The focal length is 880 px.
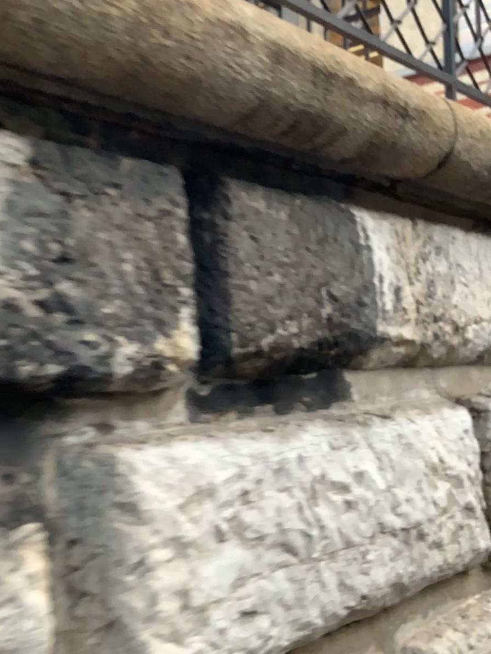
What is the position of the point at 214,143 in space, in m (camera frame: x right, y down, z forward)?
(-0.05, -0.31, 1.47)

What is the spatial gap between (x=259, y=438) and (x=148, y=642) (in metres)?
0.38

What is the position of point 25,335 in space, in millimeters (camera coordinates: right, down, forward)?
(-260, 9, 1050)

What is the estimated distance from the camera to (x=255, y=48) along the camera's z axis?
125 cm

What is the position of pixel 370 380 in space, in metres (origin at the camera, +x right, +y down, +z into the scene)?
(0.26, 0.11, 1.82)

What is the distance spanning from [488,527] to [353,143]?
99cm

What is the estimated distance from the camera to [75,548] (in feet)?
3.67

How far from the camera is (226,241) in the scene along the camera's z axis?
1401mm

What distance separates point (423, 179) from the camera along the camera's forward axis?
1.88 m

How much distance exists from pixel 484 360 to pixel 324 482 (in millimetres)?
914

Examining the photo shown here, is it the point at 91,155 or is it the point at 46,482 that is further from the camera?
the point at 91,155

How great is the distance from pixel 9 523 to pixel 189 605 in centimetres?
29

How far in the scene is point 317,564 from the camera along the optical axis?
4.66 ft

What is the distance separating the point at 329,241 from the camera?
1.62 m

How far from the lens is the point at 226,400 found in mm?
1448

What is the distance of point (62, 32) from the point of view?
1.02 metres

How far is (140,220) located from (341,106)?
0.45m

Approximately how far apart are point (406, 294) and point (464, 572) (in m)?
0.65

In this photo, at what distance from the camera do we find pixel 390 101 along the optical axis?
1.59 m
